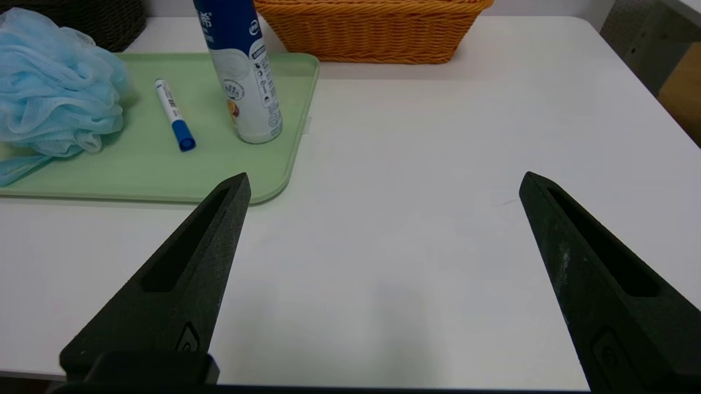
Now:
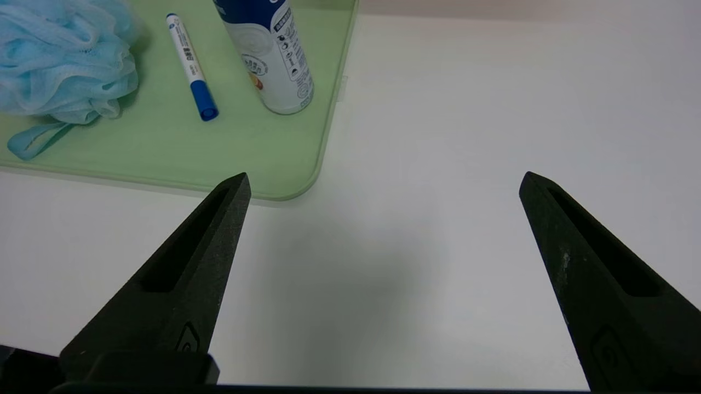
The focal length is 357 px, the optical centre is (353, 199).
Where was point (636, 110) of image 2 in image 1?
[545, 130]
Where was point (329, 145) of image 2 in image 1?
[297, 164]
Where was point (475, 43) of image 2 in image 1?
[414, 94]
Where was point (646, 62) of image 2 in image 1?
[545, 101]
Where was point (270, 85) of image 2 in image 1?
[245, 110]
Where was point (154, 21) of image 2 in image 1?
[143, 87]
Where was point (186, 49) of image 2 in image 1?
[170, 100]
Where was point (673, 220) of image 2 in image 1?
[592, 199]
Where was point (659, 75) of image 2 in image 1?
[556, 108]
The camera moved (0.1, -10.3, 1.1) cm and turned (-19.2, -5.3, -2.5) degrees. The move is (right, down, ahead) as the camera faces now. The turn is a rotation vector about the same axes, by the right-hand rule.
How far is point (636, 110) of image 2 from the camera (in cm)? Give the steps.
In image 1: (545, 130)
Lens distortion: small
With the camera's turn undone = (545, 130) rotated by (19.2, 5.3, 2.5) degrees = (627, -6)
Shift in y = -6 - 110 = -116 px
Pixels from centre = -6 - 199 = -205 px
Depth = (focal length · move down - pixels from centre · move ahead) / shift = (357 · (-10.3) - (-205) · 1.1) / (-116) = (-3677.1 - (-225.5)) / (-116) = -3451.6 / (-116) = 29.8 cm
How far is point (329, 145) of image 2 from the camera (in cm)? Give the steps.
In image 1: (297, 164)
Lens distortion: small
With the camera's turn undone = (297, 164) rotated by (19.2, 5.3, 2.5) degrees = (331, 33)
Shift in y = 33 - 145 = -112 px
Pixels from centre = 33 - 199 = -166 px
Depth = (focal length · move down - pixels from centre · move ahead) / shift = (357 · (-10.3) - (-166) · 1.1) / (-112) = (-3677.1 - (-182.6)) / (-112) = -3494.5 / (-112) = 31.2 cm
